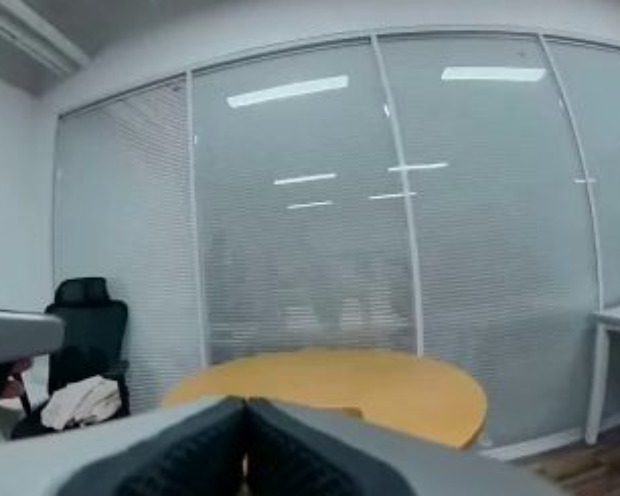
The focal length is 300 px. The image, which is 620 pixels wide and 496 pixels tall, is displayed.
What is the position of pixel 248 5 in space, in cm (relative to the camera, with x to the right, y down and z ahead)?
(-35.2, -165.7, 172.0)

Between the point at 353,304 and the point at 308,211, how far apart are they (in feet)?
1.72

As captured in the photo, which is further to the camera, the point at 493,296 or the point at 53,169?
the point at 53,169

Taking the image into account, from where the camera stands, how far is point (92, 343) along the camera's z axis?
4.613ft

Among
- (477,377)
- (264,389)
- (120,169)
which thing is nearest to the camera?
(264,389)

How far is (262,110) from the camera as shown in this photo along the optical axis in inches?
64.83

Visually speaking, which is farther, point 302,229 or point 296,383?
point 302,229

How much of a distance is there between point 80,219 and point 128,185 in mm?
442

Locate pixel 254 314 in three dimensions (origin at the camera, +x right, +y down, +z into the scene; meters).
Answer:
(-0.284, 0.351, 1.555)

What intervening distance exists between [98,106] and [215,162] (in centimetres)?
107.5

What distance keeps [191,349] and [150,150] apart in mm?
1224

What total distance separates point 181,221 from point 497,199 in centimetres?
171.5

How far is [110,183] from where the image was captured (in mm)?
1653

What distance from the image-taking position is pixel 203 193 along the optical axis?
5.326 ft

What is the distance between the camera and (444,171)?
61.35 inches

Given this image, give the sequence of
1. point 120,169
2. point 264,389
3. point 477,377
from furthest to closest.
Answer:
point 120,169 > point 477,377 > point 264,389

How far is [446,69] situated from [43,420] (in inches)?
110.78

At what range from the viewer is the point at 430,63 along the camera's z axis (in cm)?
161.3

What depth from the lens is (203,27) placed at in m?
1.72

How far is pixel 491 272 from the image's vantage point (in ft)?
4.94

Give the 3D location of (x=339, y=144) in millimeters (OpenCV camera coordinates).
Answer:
(166, -548, 1603)

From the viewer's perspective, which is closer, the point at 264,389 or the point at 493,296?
the point at 264,389

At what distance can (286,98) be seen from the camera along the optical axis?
1.65 m
